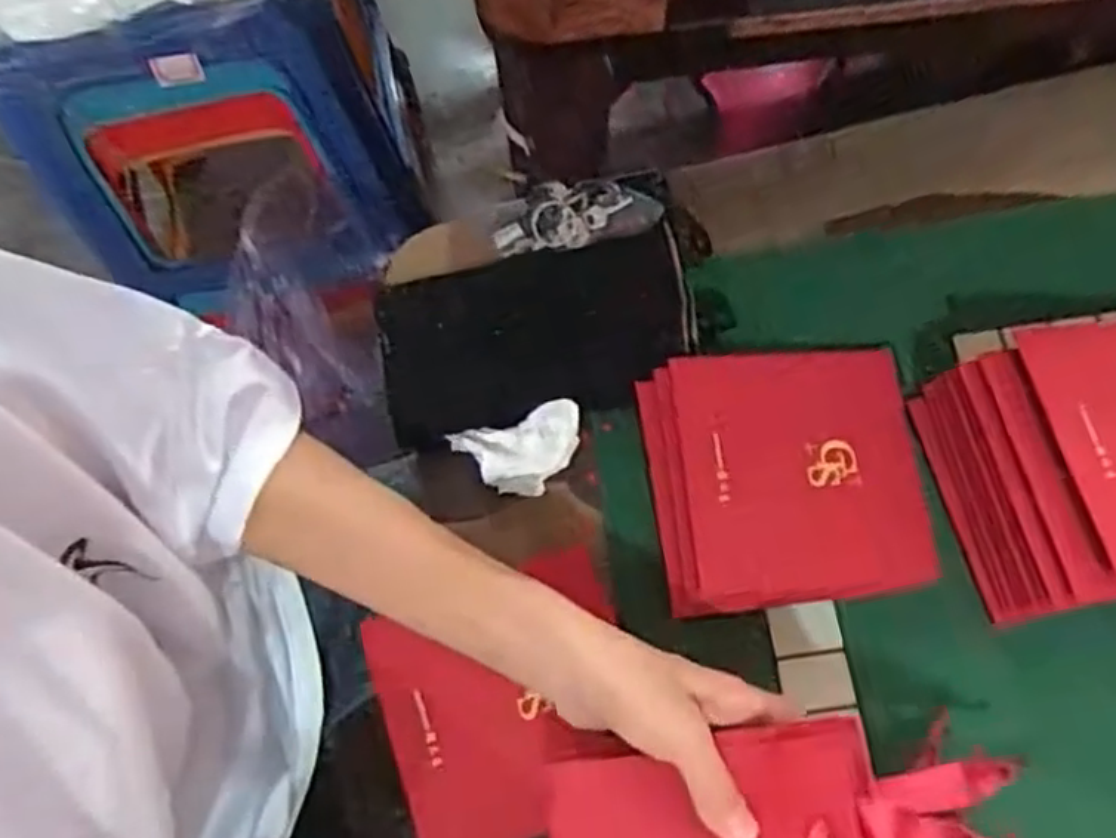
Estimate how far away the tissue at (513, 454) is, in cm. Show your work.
Endpoints: (451, 450), (579, 407)
True size ≈ 8.2 cm
Size in pixels = sqrt((579 - 451)^2 + (450 - 407)^2) = 135 px
Focal length ≈ 930 px
Distance = focal length * true size / size in pixels = 930 * 8.2 / 135 = 56.5 cm
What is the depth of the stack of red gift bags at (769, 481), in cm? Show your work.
Endpoints: (652, 500), (914, 455)
True size ≈ 15.4 cm
Size in pixels = sqrt((914 - 652)^2 + (500 - 455)^2) = 266 px
Distance = focal length * true size / size in pixels = 930 * 15.4 / 266 = 53.8 cm
